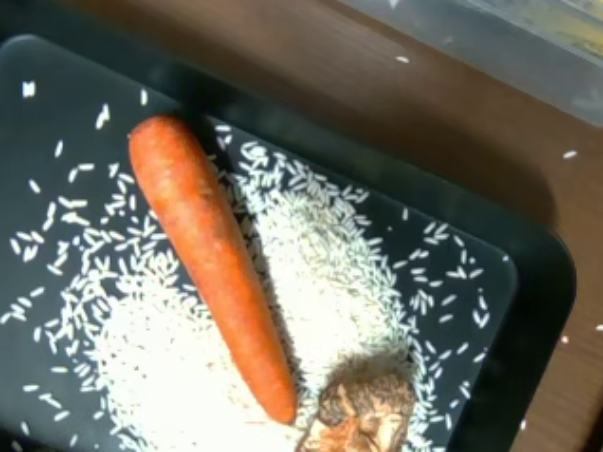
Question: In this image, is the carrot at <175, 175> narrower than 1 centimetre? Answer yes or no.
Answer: no

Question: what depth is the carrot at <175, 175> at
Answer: 0.240 metres

